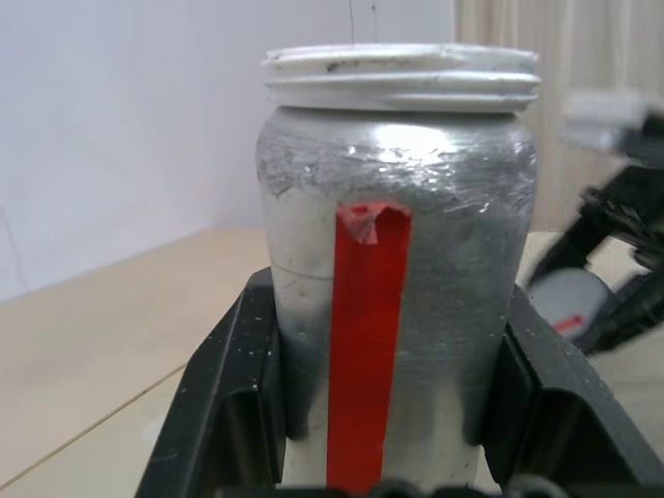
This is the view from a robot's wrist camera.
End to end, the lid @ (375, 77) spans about 4.0 centimetres.
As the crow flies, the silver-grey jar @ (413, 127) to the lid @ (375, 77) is 0.8 centimetres.
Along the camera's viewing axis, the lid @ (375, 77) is 5.4 centimetres out.
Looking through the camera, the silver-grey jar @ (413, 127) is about 5.5 centimetres away.
